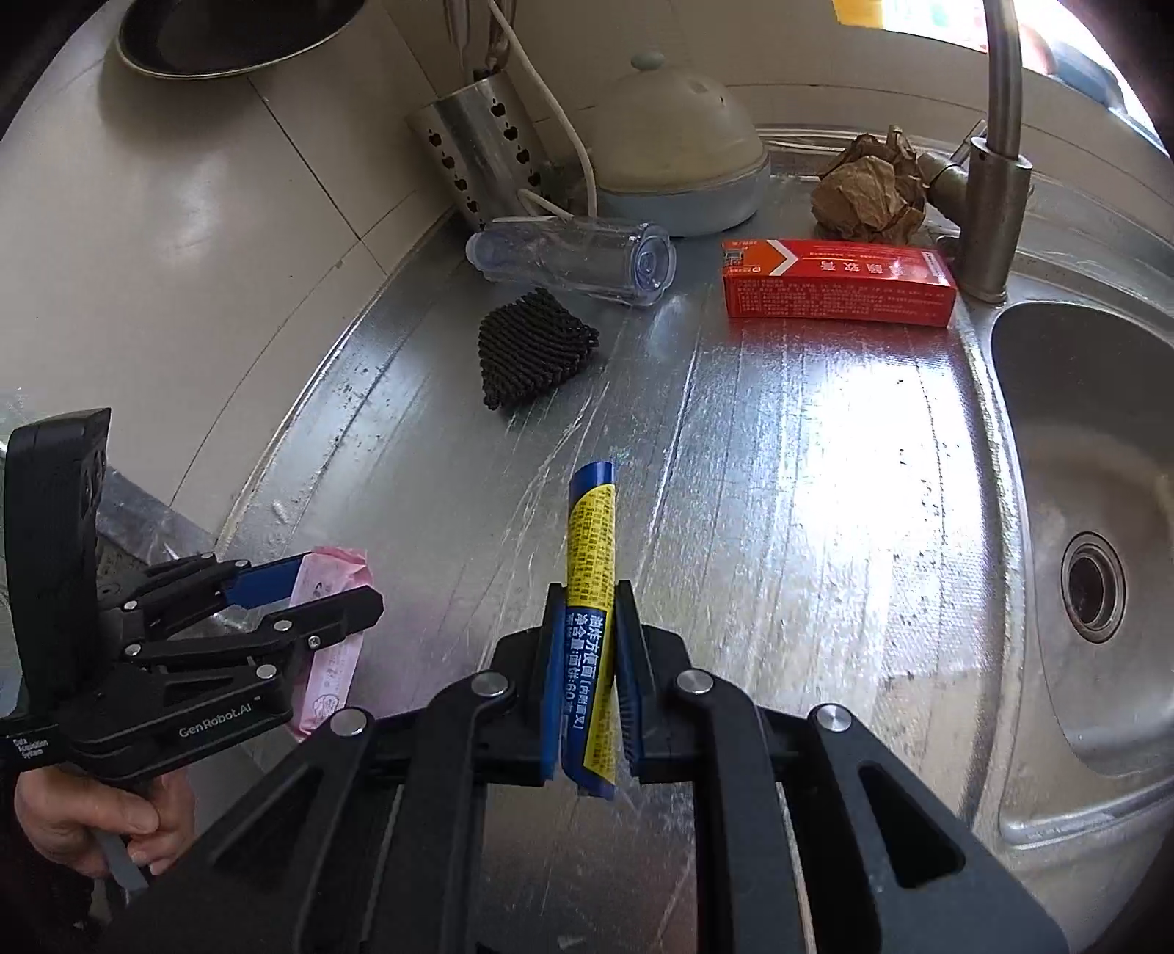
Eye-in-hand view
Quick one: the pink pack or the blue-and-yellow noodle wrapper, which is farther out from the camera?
the pink pack
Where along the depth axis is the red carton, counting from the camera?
approximately 0.196 m
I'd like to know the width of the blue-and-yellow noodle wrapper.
approximately 0.010 m
